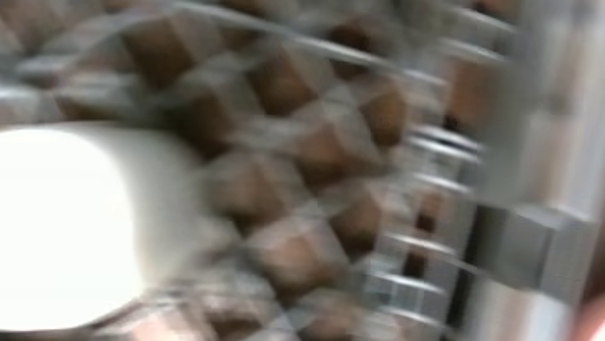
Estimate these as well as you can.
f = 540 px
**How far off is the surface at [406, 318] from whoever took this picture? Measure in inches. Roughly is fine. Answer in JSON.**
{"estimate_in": 10}

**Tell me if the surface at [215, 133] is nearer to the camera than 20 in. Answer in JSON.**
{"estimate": true}

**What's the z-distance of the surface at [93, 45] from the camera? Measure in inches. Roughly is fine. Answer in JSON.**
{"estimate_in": 10}

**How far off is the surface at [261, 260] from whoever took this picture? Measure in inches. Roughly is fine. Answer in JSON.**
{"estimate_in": 10}

